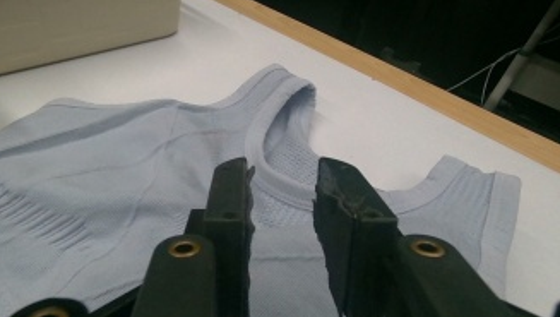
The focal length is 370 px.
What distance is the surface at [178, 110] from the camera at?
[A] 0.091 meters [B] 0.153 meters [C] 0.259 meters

C

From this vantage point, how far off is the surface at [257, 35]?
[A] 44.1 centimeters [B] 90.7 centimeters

A

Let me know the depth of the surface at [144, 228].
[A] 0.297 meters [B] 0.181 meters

B

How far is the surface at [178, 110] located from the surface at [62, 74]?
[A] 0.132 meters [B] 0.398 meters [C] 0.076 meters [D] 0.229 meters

A

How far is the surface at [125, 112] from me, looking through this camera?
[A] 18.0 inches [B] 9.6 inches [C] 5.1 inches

B

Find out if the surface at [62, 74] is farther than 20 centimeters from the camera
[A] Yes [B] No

A

